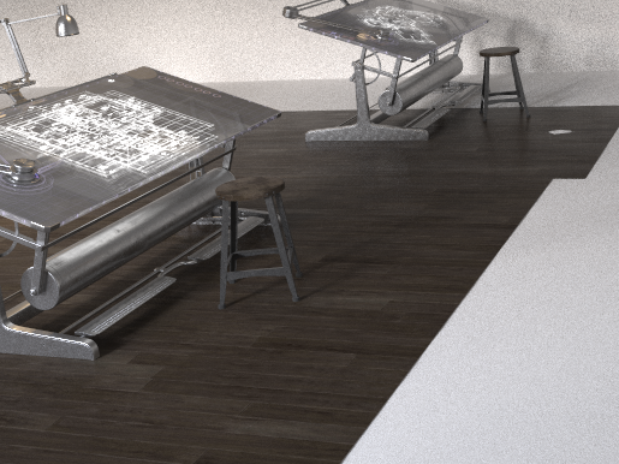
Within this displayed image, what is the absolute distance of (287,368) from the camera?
4264 millimetres

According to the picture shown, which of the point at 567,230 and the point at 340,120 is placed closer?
the point at 567,230

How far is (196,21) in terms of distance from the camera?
36.7 feet

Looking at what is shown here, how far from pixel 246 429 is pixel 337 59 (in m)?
7.24

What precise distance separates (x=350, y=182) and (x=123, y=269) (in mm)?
1738

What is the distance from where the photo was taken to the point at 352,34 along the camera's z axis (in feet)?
25.2

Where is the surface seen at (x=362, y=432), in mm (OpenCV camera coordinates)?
(183, 670, 3701)

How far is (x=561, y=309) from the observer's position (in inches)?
176

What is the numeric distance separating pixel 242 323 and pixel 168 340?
1.04 feet

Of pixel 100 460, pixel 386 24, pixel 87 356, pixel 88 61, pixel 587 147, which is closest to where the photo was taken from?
pixel 100 460

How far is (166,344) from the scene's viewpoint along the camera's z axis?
15.2 feet

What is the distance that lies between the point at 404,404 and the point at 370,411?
0.41 feet

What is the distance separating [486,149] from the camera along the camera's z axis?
23.7ft

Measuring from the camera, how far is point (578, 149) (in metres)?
6.92

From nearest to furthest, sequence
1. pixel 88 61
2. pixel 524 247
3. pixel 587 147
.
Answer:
pixel 524 247 → pixel 587 147 → pixel 88 61

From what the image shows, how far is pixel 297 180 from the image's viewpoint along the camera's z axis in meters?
6.98

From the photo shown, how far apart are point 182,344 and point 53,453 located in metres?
0.89

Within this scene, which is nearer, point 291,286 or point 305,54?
point 291,286

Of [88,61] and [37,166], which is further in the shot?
[88,61]

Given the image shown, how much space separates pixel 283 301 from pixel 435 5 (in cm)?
496

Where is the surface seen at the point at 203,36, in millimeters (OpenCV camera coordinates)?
(-1116, -2054, 11204)

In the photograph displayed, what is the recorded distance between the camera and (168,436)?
3.86m

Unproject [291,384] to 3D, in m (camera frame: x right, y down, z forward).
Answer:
(-0.06, 0.57, 4.12)
